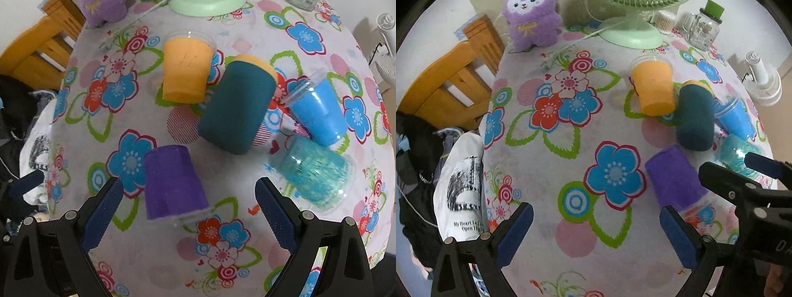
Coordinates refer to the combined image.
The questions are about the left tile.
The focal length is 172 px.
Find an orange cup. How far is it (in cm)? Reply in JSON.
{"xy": [186, 69], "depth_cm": 19.0}
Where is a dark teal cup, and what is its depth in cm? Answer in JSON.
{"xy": [236, 105], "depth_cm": 17.1}
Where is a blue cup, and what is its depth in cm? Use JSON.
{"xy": [316, 111], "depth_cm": 15.3}
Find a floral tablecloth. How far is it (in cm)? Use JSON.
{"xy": [162, 261], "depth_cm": 18.7}
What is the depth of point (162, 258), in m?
0.19
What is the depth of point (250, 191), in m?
0.19
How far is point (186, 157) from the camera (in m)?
0.18
